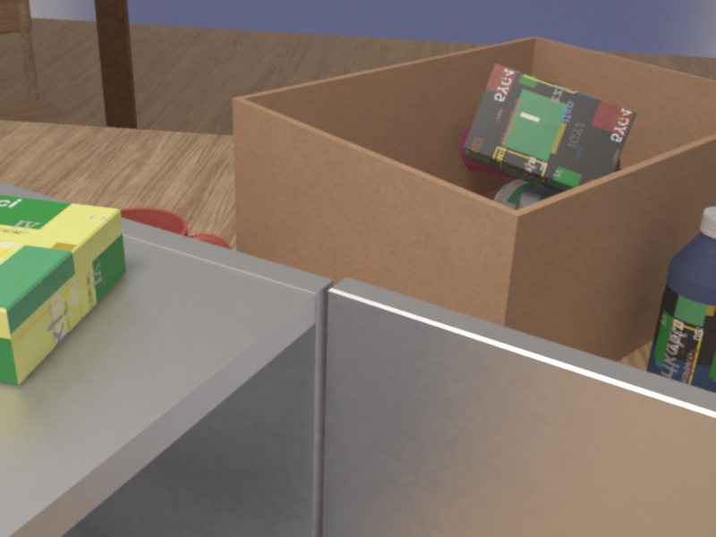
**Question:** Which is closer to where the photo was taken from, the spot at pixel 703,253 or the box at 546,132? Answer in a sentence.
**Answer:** The spot at pixel 703,253 is nearer.

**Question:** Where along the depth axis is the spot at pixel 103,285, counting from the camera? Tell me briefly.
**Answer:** Roughly 357 mm.

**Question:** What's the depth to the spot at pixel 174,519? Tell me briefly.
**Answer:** Depth: 476 mm.

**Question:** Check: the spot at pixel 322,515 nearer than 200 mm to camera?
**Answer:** No

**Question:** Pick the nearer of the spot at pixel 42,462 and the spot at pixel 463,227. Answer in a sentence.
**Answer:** That's the spot at pixel 42,462.

